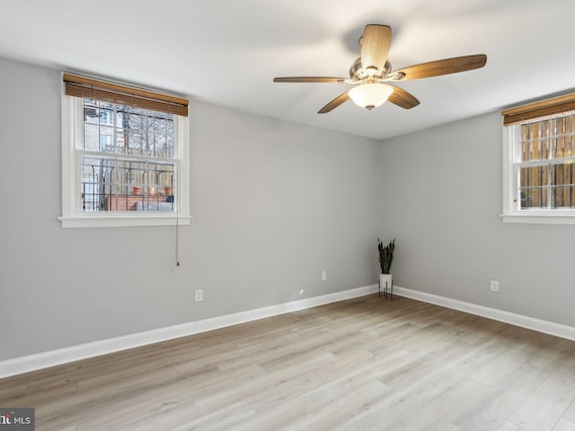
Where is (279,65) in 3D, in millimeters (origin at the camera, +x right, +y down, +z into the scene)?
(-63, -1170, 2313)

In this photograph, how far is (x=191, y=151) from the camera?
9.84ft

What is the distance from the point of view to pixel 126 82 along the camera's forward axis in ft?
8.56

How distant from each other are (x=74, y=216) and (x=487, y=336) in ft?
12.8

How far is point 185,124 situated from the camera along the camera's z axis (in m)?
2.95

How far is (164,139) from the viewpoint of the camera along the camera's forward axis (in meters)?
2.92

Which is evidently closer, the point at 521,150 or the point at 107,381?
the point at 107,381

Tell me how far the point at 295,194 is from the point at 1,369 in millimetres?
3049

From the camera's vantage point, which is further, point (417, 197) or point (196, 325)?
point (417, 197)

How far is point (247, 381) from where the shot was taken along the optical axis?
2.16m

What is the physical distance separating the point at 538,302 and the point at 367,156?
8.77 feet

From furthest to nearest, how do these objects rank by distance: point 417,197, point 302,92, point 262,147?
1. point 417,197
2. point 262,147
3. point 302,92

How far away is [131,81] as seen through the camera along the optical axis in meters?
2.60

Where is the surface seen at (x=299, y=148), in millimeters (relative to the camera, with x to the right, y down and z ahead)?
(154, -848, 3783)

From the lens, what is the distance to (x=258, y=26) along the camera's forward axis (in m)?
1.85

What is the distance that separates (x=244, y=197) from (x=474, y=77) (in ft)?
7.94

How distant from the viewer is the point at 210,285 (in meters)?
3.12

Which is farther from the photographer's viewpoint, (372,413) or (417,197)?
(417,197)

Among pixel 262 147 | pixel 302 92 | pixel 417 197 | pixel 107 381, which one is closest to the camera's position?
pixel 107 381

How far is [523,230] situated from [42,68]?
468 centimetres

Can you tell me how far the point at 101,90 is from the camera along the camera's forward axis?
248 cm

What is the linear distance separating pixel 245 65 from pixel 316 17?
763 millimetres

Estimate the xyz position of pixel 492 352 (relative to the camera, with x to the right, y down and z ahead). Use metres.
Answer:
(1.77, 1.19, 2.57)
